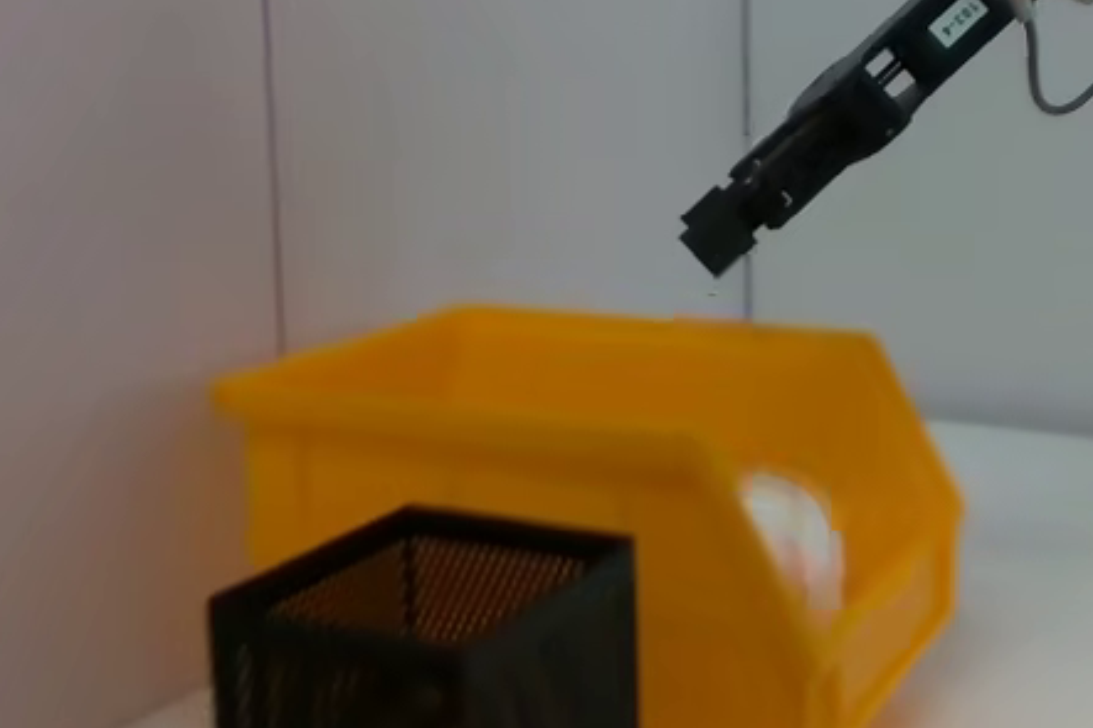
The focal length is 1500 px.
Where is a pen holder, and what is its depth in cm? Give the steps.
Pixel: (423, 642)
Edge pixels: (210, 637), (635, 637)
Size in pixels = 635 − 210 = 425 px
Physical size ≈ 9.6 cm
Depth = focal length × physical size ÷ size in pixels = 1500 × 9.6 ÷ 425 = 33.9 cm
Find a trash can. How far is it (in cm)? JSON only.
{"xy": [581, 423], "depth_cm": 44.3}
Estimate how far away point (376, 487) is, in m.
0.479
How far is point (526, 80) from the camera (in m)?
0.718
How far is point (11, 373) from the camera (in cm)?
46.9
